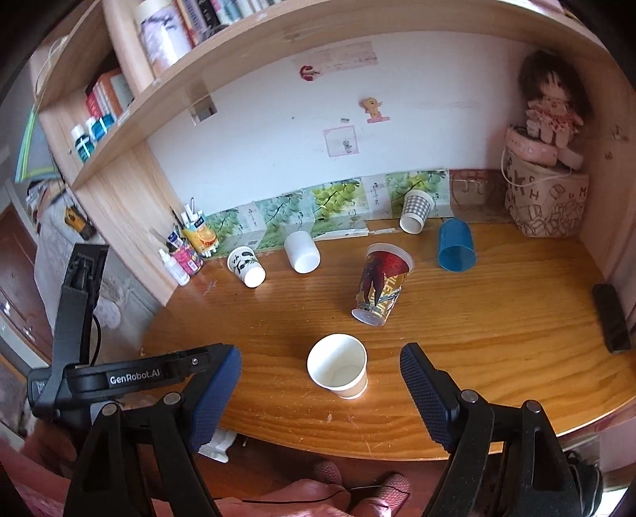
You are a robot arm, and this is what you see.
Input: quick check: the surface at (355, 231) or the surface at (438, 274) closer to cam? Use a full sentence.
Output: Comparing the surface at (355, 231) and the surface at (438, 274), the smaller distance from the camera belongs to the surface at (438, 274).
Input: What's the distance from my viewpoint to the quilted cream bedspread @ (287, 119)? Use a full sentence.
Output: I can't answer that: there isn't a quilted cream bedspread in the photo.
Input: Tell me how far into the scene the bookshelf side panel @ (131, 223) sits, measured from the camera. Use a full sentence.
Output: From the lens, the bookshelf side panel @ (131, 223) is about 517 millimeters away.
